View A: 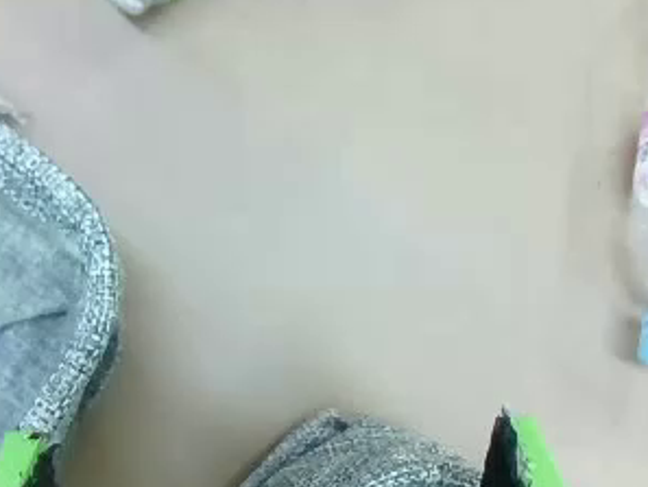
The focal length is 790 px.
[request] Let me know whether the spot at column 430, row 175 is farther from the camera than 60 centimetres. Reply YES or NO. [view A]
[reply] NO
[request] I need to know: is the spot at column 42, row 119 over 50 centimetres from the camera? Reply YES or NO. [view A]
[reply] NO
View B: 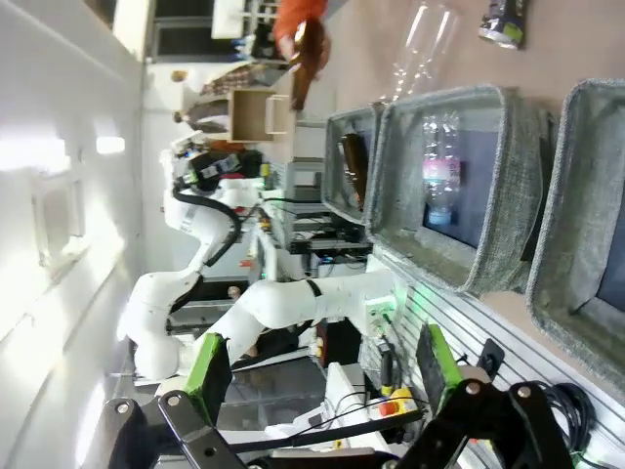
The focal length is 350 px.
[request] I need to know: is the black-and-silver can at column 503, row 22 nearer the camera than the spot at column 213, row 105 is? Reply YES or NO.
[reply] YES
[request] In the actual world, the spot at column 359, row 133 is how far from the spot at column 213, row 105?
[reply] Roughly 414.8 centimetres
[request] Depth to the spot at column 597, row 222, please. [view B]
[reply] Roughly 26.5 centimetres
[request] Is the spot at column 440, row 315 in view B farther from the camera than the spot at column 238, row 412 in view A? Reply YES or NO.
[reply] YES
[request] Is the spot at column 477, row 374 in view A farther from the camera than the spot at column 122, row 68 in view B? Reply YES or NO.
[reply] NO
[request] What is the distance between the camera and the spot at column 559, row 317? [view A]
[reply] Roughly 28.8 centimetres
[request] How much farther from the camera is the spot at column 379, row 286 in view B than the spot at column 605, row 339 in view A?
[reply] 64.8 centimetres
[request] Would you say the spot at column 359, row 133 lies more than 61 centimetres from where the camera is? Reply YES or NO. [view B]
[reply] YES
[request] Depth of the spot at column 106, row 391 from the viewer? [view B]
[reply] Roughly 276.1 centimetres
